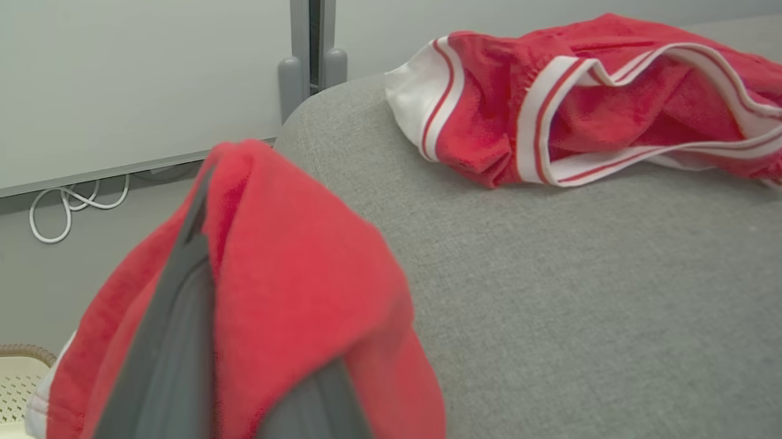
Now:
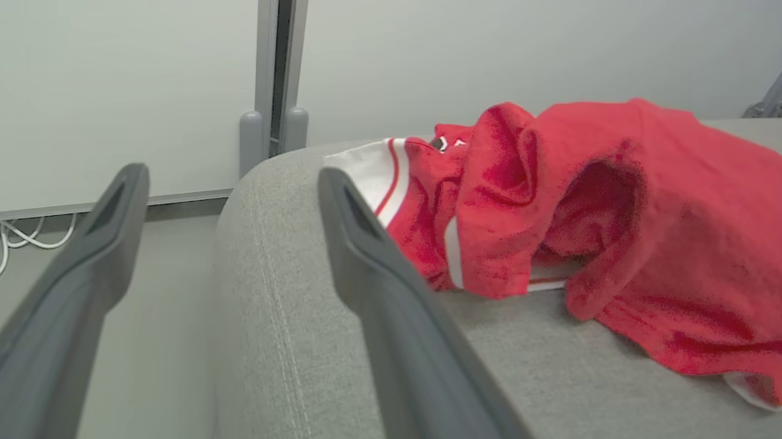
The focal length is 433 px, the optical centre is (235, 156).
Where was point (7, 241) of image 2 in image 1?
[68, 205]
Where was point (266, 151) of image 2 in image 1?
[308, 95]
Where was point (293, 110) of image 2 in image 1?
[331, 52]
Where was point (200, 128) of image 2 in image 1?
[240, 79]
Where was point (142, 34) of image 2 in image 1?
out of view
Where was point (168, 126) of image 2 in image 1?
[208, 80]
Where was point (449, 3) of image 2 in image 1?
out of view
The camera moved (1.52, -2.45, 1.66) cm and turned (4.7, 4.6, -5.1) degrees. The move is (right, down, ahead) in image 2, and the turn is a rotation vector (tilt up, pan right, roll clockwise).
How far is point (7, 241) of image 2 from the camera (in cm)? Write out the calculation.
Match in image 1: (68, 205)
Lens distortion: small
Corrected for the turn = (68, 205) rotated by (-4.7, -4.6, 5.1) degrees = (19, 226)
Shift in y = 226 - 241 = -15 px
Pixels from centre = 226 - 156 = 70 px
Depth = (focal length × move down - pixels from centre × move ahead) / shift = (433 × (-2.45) - 70 × 1.66) / (-15) = (-1060.85 - 116.2) / (-15) = -1177.05 / (-15) = 78.5 cm
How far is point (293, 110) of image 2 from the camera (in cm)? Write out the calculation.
Match in image 1: (331, 52)
Lens distortion: small
Corrected for the turn = (331, 52) rotated by (-4.7, -4.6, 5.1) degrees = (301, 97)
Shift in y = 97 - 110 = -13 px
Pixels from centre = 97 - 156 = -59 px
Depth = (focal length × move down - pixels from centre × move ahead) / shift = (433 × (-2.45) - (-59) × 1.66) / (-13) = (-1060.85 - (-97.94)) / (-13) = -962.91 / (-13) = 74.1 cm
